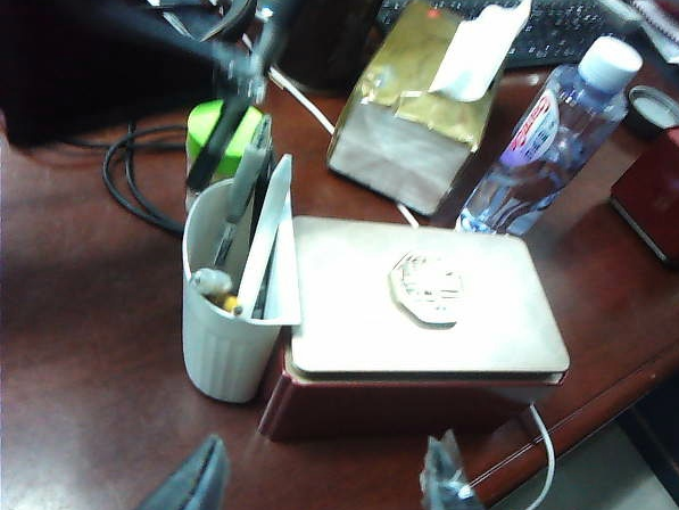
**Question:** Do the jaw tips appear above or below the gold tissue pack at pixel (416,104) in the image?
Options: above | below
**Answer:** below

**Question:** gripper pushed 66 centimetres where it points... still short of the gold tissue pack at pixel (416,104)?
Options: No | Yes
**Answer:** No

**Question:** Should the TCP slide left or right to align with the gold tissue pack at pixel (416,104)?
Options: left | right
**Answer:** right

